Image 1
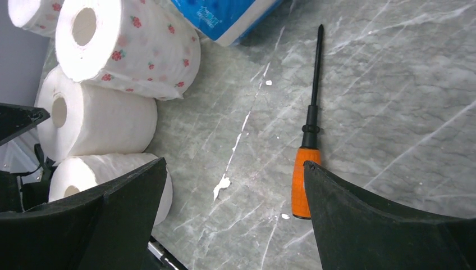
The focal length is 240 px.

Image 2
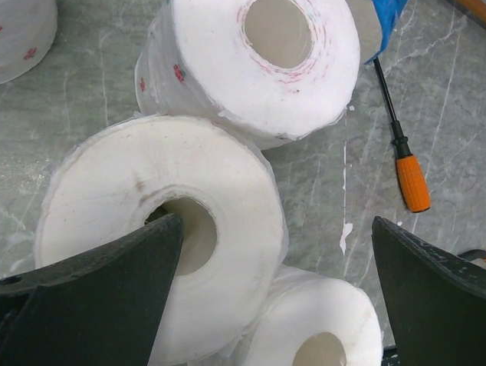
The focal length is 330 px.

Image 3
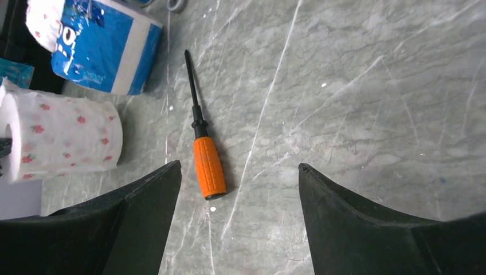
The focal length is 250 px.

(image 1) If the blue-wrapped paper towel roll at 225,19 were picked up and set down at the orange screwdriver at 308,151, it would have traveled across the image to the right.
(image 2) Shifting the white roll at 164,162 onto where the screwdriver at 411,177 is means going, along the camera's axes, 0.191 meters right, 0.004 meters down and 0.219 meters forward.
